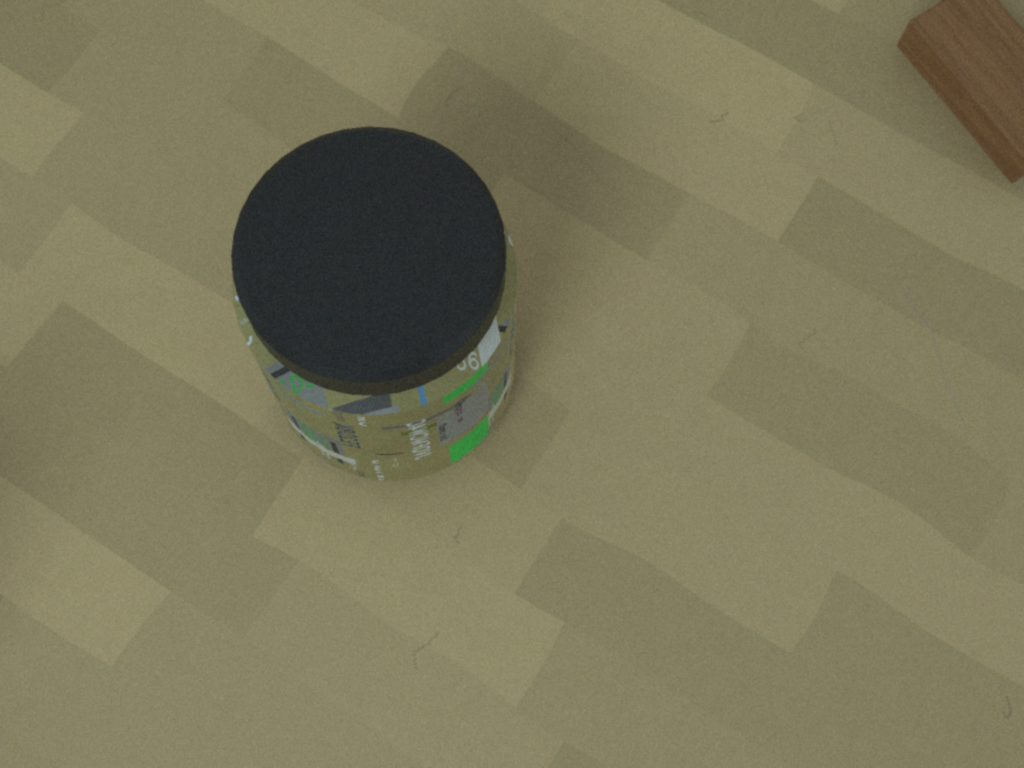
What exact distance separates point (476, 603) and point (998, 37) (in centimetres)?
24.1

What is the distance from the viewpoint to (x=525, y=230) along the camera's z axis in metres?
0.464

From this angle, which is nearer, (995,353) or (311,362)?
(311,362)

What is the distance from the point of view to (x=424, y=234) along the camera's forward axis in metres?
0.357

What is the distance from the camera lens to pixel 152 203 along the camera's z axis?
0.466 metres

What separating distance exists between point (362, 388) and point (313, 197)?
0.049 m

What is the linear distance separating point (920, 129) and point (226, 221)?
223 millimetres

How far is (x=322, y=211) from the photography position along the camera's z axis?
35.9 centimetres

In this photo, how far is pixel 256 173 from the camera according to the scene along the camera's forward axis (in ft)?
1.538

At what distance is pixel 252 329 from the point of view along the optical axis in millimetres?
368

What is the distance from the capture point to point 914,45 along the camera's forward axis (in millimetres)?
474

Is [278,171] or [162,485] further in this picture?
[162,485]

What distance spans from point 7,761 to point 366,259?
7.23 inches

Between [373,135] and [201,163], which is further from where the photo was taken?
[201,163]

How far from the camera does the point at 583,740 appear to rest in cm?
41.9

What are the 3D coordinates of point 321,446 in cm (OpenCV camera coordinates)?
(-5.4, 1.8, 41.6)

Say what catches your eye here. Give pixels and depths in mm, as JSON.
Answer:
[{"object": "jar", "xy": [378, 300], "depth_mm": 352}]

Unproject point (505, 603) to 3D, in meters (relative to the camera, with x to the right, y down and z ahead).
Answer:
(-0.002, 0.064, 0.430)
